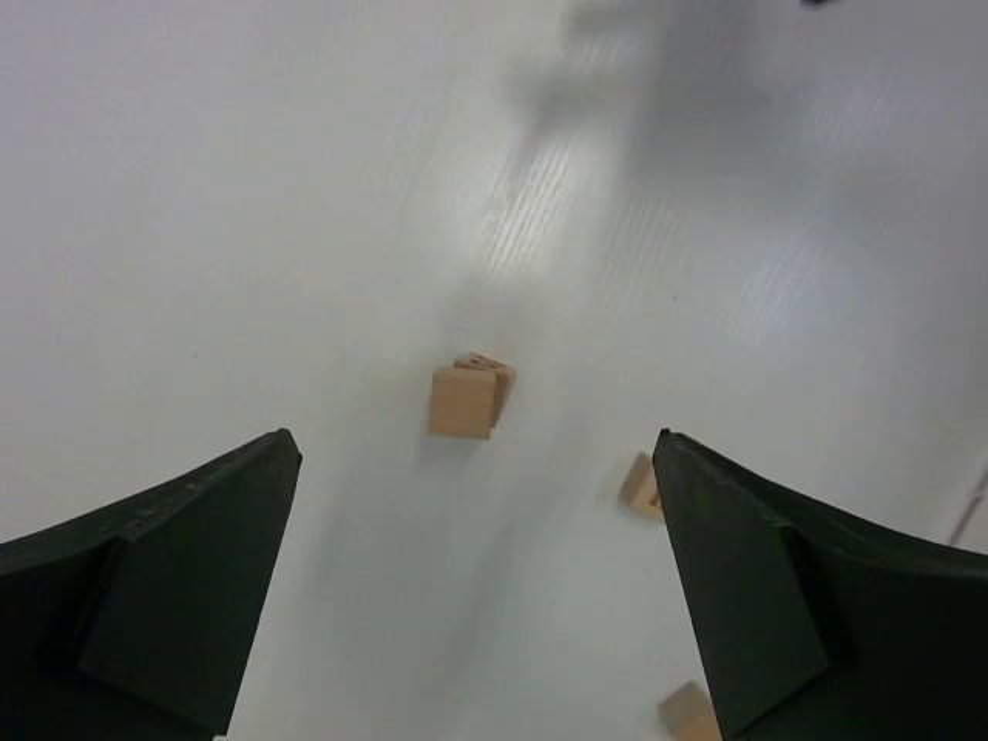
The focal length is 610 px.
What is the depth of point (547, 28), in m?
0.342
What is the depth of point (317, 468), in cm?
37.8
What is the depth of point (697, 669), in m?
0.401
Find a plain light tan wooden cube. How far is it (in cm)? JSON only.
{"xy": [460, 405], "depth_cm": 28.4}
